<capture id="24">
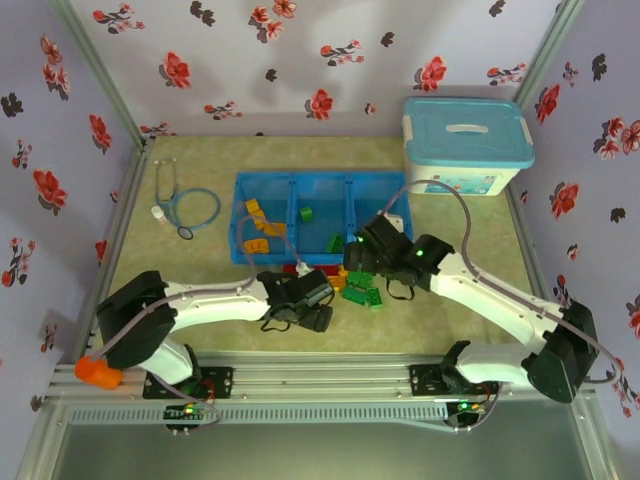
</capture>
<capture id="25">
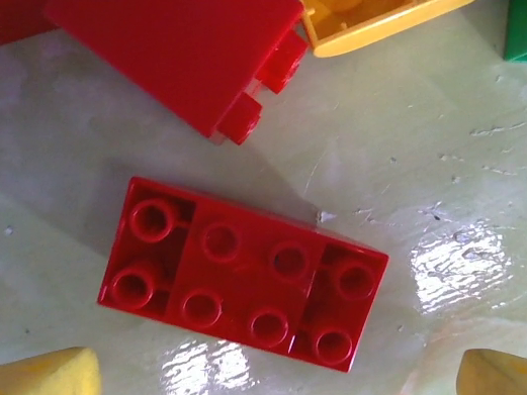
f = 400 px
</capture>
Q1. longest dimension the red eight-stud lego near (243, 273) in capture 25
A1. Approximately 6.3 cm

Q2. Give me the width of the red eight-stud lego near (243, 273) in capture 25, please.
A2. Approximately 3.3 cm

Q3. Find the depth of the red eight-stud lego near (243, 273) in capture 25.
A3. Approximately 9.4 cm

